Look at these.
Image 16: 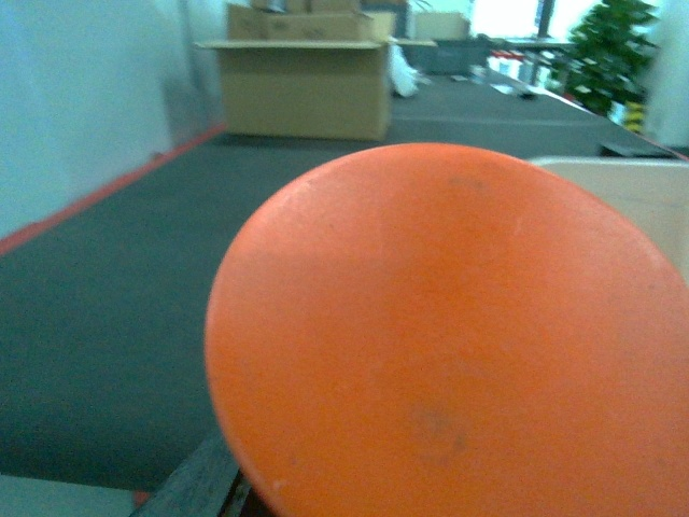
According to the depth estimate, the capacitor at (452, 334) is 0.062 meters from the camera.
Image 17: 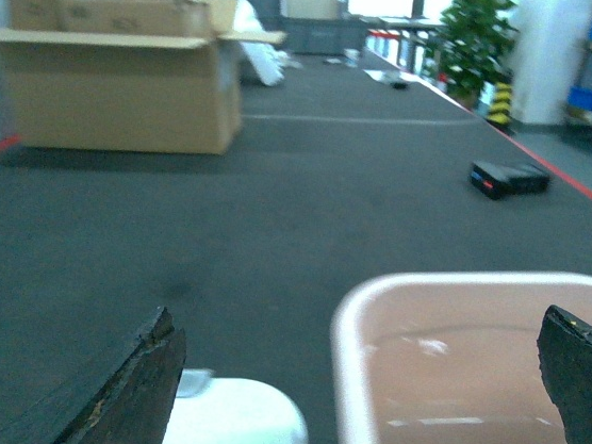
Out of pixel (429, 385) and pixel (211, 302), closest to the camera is pixel (429, 385).
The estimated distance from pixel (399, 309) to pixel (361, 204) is 0.487 meters.
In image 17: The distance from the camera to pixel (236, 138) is 1.124 meters.
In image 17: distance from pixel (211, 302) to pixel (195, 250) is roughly 0.127 meters
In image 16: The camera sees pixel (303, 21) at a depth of 1.139 meters.
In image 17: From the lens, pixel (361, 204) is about 0.785 meters away.
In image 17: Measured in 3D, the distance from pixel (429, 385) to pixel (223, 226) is 0.448 meters.
